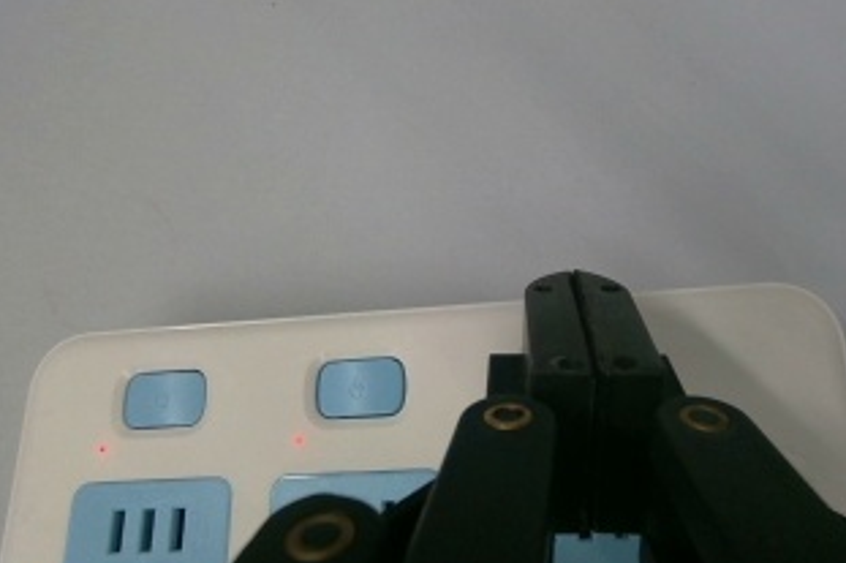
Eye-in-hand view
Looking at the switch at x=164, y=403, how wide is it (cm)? About 1.1 cm
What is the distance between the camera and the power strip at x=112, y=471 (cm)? About 11.7 cm
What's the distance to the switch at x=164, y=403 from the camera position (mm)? About 119 mm
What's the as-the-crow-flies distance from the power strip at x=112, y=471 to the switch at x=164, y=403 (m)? About 0.016 m
